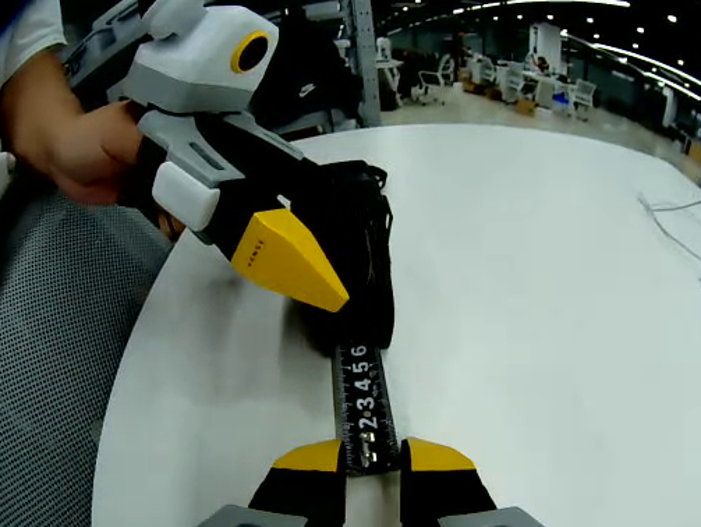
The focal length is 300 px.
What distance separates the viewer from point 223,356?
6.50 inches

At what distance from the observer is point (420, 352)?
153 mm

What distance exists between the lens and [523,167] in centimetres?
30.9

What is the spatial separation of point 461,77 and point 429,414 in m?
5.126

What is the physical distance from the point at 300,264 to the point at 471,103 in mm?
4064

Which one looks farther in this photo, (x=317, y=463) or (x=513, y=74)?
(x=513, y=74)

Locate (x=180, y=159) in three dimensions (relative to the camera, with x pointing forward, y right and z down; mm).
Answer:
(105, -72, -45)

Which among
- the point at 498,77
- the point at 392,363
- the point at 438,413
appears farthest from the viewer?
the point at 498,77

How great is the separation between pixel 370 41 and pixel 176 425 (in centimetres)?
98.1

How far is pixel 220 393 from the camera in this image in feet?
0.480

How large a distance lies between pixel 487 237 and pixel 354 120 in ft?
2.828

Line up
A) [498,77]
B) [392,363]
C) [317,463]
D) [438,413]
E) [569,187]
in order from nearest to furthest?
1. [317,463]
2. [438,413]
3. [392,363]
4. [569,187]
5. [498,77]

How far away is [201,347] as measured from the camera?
171mm

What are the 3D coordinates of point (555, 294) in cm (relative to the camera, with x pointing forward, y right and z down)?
(16.8, 14.1, 1.9)

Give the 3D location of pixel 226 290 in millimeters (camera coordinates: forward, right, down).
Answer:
(207, -93, 19)

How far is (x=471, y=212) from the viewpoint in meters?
0.243

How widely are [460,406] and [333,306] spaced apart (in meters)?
0.081

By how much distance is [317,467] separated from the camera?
75 millimetres

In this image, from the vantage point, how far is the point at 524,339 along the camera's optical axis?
14.8 centimetres

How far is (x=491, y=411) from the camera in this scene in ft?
0.398

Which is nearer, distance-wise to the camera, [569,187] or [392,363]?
[392,363]

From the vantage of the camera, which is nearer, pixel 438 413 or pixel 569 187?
pixel 438 413

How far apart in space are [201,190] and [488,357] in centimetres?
16.3
